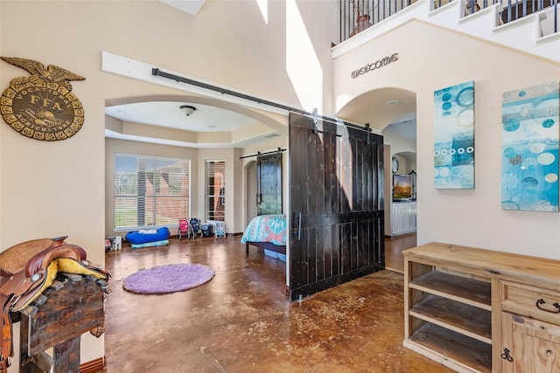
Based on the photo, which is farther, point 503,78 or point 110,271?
point 110,271

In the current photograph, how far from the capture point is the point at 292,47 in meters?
3.39

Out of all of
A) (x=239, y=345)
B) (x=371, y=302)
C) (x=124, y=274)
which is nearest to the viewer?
(x=239, y=345)

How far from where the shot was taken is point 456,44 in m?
2.54

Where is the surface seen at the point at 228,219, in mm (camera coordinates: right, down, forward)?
(-1556, 1011, 7465)

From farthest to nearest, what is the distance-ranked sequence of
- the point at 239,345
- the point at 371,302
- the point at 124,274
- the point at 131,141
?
the point at 131,141 > the point at 124,274 > the point at 371,302 > the point at 239,345

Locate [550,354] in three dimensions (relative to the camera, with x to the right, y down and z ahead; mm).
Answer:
(1680, 1042, 1523)

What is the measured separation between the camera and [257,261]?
4.82 m

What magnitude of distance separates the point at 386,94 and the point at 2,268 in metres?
4.04

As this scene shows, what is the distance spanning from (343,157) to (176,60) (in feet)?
8.07

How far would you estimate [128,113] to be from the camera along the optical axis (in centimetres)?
529

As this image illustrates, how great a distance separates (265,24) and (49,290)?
3.33m

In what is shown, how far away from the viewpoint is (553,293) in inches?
59.5

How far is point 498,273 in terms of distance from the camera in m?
1.71

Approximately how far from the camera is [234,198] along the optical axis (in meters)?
7.42

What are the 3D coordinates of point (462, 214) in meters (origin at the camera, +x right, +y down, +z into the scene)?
(1.85, 0.28, 2.49)

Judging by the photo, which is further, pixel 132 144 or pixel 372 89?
pixel 132 144

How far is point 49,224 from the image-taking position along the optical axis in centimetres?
177

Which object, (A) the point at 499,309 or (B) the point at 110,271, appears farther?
(B) the point at 110,271

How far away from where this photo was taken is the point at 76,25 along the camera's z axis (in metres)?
1.88

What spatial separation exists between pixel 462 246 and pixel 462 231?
0.17 metres

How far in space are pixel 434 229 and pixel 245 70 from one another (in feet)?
9.15

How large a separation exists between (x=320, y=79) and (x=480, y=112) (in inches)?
81.6
